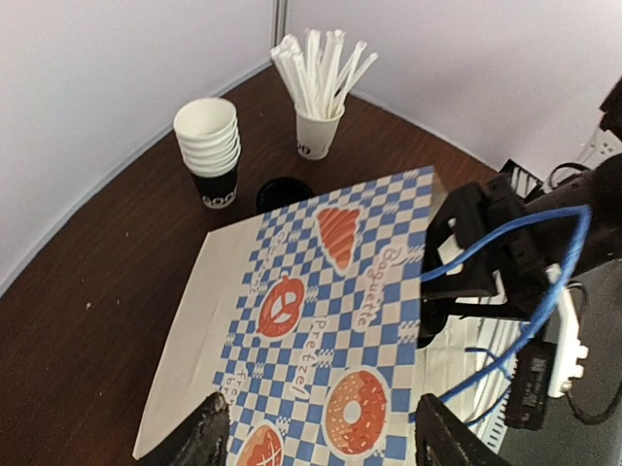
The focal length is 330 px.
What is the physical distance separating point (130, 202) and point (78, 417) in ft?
1.242

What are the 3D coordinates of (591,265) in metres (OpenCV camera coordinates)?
(0.159, 0.013, 0.146)

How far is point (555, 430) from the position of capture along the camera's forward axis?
392 mm

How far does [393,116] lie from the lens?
0.746 metres

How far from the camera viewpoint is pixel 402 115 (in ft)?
2.678

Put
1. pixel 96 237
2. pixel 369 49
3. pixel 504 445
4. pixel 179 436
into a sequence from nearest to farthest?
1. pixel 179 436
2. pixel 504 445
3. pixel 96 237
4. pixel 369 49

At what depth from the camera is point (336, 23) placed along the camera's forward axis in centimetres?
70.4

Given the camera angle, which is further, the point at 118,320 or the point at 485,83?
the point at 485,83

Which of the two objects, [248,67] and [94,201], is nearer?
[94,201]

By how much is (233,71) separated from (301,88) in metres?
0.382

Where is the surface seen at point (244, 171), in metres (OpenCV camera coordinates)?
(-0.141, -0.134, 0.594)

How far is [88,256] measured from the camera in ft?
1.516

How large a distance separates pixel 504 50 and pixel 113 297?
0.877 meters

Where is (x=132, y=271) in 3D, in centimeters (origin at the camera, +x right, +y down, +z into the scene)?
(-29.7, 4.6, 46.2)

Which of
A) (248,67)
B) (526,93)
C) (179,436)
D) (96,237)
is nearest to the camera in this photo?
(179,436)

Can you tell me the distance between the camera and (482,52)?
0.572 meters

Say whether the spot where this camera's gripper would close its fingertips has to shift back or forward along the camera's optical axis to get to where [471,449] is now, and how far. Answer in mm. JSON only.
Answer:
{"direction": "back", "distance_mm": 34}

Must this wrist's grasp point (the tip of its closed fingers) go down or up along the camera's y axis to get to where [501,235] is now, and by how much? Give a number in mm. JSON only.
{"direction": "up", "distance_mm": 57}

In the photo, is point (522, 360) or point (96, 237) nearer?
point (522, 360)

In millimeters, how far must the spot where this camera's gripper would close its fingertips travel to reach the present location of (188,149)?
407

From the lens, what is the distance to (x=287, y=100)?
2.391 feet

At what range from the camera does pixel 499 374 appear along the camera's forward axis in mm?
442

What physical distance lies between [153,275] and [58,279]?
0.186 meters

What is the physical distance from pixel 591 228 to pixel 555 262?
0.029 meters

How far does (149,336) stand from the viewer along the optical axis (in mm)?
416

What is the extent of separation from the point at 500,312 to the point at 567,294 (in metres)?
0.077

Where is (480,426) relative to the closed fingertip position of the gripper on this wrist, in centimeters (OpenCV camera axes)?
(24.0, 22.3, 30.2)
